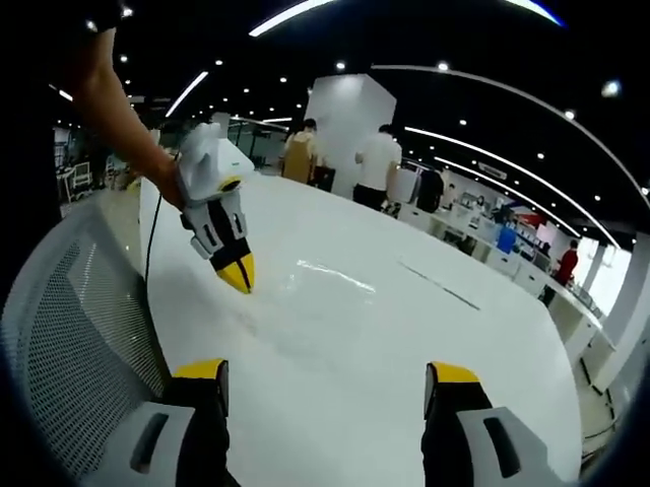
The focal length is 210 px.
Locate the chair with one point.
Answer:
(81,335)

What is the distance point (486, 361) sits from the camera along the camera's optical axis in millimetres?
256

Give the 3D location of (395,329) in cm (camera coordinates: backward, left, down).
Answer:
(-30.3, -10.6, 11.1)

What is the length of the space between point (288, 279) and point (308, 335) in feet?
0.395

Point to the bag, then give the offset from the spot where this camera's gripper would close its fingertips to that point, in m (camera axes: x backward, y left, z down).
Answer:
(325, 294), offset (-0.215, 0.011, 0.006)

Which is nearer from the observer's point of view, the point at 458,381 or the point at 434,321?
the point at 458,381

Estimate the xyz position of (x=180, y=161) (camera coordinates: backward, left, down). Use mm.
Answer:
(-173, 153, -100)

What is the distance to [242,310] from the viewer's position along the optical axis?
10.56 inches

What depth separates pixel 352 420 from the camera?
16.8 cm

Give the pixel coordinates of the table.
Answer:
(513,380)

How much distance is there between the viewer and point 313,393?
0.191m

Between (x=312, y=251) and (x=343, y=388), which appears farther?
(x=312, y=251)

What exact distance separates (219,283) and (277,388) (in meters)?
0.187

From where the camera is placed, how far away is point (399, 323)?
1.041 ft

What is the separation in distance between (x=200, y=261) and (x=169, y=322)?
5.91 inches

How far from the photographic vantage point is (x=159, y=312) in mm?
215

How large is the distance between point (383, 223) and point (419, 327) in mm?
543

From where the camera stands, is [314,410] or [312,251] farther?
[312,251]

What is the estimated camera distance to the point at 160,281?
0.264 metres

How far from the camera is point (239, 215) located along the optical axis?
26.4 centimetres
